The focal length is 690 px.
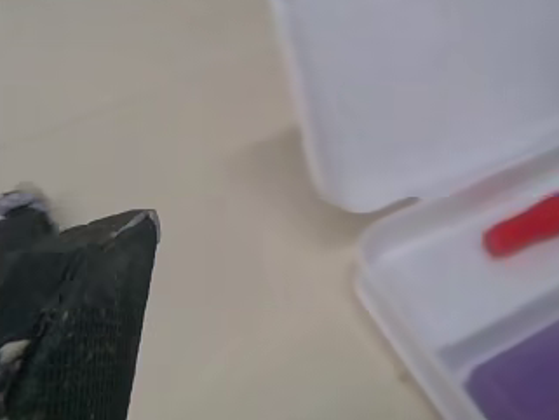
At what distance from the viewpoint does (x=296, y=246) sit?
23.8 cm

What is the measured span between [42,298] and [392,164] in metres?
0.165

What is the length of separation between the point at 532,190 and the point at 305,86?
0.325 feet

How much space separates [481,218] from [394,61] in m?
0.066

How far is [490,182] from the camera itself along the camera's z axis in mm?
238

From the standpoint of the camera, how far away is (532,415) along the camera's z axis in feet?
0.626

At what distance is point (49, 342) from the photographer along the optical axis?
0.068 m

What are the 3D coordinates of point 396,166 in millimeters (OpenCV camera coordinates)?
(39, -14, 225)

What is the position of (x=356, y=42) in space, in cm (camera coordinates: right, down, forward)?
(2.4, -5.1, 20.6)

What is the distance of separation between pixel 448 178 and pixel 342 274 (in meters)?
0.050

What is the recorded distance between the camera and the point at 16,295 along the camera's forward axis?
0.075 m

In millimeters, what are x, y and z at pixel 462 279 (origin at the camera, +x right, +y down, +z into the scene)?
(60, 23, 222)

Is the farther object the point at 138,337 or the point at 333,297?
the point at 333,297

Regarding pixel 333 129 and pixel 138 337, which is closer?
pixel 138 337

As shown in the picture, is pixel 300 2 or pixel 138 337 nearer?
pixel 138 337

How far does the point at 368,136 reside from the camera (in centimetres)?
21.8

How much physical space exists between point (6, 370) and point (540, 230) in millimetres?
199

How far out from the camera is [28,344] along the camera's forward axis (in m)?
0.067

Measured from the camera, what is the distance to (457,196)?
0.773ft

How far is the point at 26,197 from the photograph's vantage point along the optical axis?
9.63 inches

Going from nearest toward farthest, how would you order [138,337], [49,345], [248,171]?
[49,345] → [138,337] → [248,171]

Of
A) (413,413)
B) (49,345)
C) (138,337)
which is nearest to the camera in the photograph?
(49,345)

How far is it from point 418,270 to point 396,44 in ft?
0.243
